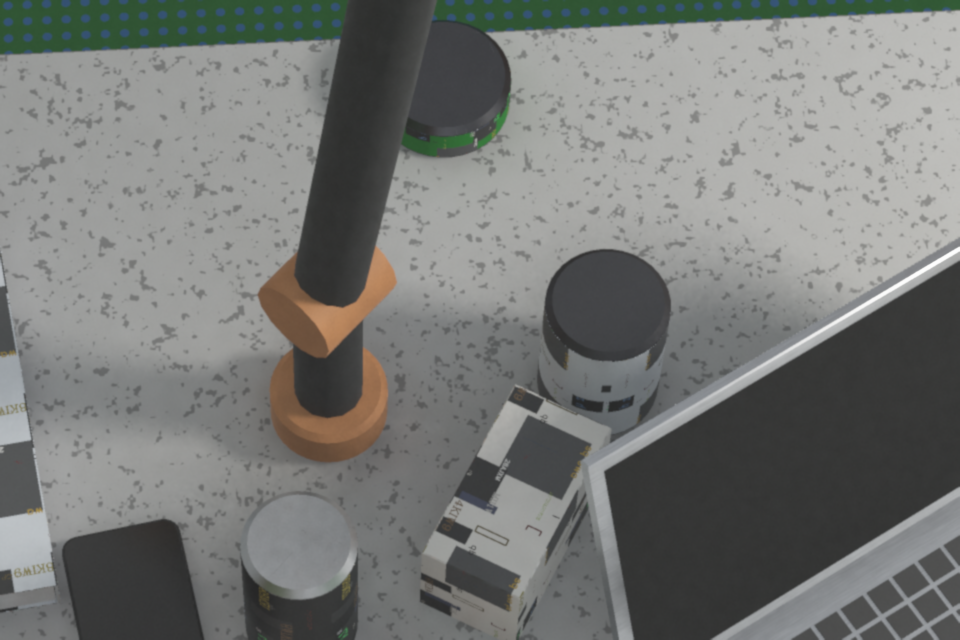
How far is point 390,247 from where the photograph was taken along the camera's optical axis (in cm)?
225.1

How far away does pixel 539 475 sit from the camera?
6.896 ft

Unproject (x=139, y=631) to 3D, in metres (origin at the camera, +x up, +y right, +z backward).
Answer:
(-0.182, -0.199, -2.120)

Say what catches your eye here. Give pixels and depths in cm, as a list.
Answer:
- can [604, 337]: 210.4 cm

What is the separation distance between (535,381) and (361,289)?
218 millimetres

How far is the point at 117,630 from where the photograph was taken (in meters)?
2.120

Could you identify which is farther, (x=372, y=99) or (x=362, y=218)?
(x=362, y=218)

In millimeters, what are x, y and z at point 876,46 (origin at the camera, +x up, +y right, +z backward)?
(176, 255, -2329)

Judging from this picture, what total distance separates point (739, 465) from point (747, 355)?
208 mm

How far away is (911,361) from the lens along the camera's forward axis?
2.058m

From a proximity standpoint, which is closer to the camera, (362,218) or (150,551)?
(362,218)

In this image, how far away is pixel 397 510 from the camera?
2170 millimetres

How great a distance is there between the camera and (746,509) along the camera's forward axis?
2056 mm

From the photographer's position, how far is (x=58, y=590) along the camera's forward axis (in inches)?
83.45

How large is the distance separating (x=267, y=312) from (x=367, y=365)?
13.0 centimetres

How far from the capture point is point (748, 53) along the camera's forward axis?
2.324 metres

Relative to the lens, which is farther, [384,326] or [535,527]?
[384,326]

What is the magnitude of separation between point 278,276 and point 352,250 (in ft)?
0.307
